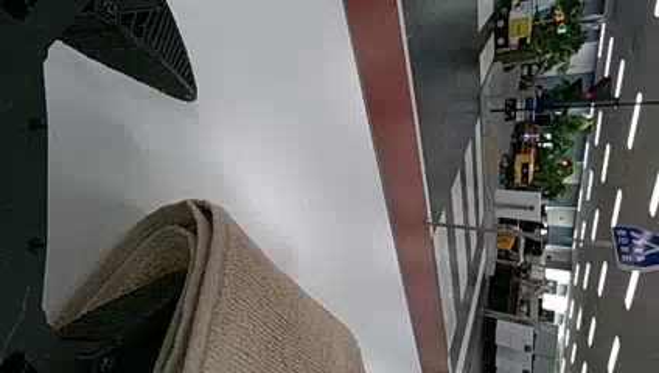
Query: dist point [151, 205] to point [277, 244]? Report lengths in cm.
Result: 12.2cm
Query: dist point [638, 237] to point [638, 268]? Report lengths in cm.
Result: 38.5cm
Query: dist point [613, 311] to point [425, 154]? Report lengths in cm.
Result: 611.6cm
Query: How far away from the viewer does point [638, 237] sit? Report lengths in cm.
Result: 266.5cm
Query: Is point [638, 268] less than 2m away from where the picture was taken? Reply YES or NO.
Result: NO
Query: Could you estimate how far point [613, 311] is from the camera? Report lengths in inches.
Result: 255.1in
